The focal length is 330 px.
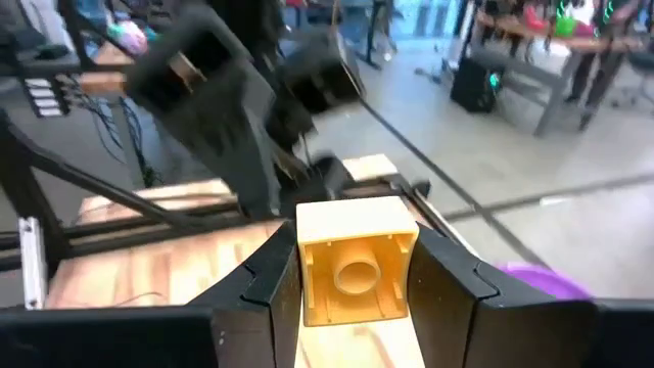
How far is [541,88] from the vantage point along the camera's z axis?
9.902 feet

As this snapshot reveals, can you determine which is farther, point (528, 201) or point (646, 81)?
point (646, 81)

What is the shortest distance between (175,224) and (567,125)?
12.270 feet

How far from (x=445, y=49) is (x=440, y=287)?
5.552m

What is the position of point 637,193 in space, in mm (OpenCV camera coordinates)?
(2198, 80, 2314)

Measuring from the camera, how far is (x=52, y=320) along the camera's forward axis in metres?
0.033

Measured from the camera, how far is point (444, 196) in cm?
221.5

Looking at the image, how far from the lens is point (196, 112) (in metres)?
0.173

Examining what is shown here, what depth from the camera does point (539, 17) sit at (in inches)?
112.32

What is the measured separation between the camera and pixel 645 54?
289.6cm

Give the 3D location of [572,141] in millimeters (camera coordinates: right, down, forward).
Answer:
(2205, -363, 2926)

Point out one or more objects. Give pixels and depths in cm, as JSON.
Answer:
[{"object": "yellow block", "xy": [356, 268], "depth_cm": 9.2}]

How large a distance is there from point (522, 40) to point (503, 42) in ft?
0.746

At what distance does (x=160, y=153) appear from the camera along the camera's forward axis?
2081 mm

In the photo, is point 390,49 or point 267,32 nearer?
point 267,32

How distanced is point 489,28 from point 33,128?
159.52 inches

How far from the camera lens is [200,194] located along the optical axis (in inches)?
30.35

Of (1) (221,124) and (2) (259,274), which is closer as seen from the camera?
(2) (259,274)
